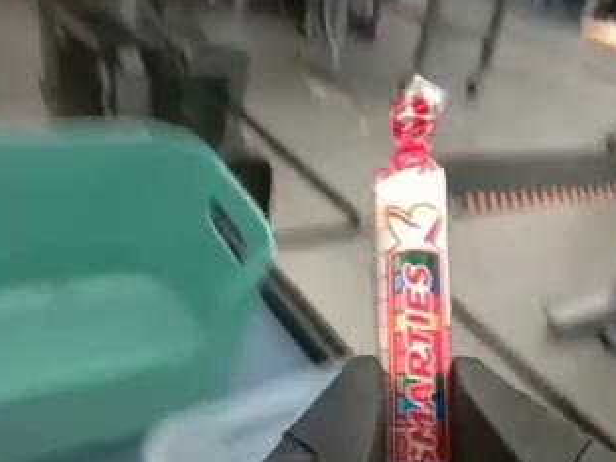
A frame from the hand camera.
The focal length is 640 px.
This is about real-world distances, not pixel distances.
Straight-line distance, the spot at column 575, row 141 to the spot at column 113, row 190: 364 centimetres.
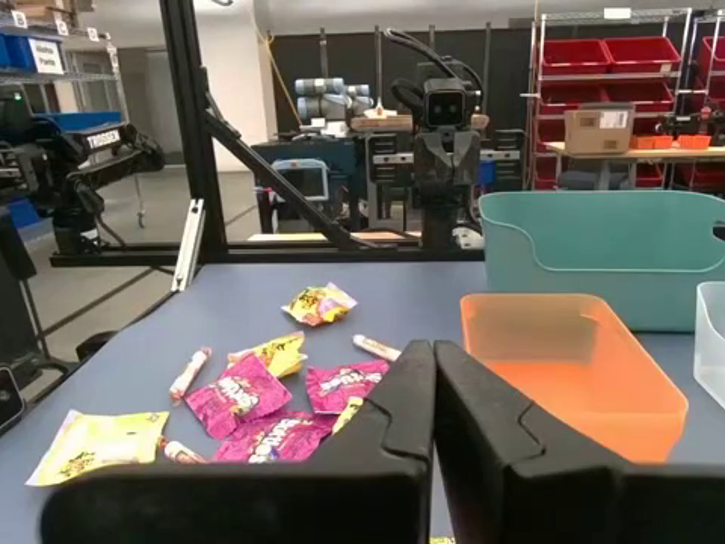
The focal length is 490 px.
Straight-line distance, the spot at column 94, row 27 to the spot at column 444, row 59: 488 centimetres.
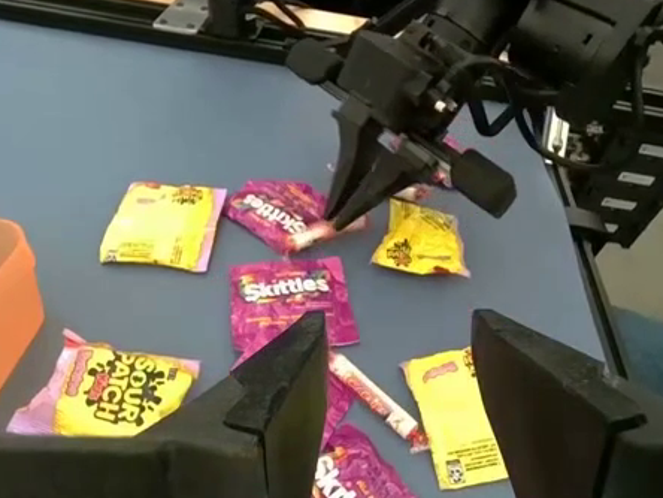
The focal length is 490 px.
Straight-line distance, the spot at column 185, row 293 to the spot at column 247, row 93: 27 centimetres.
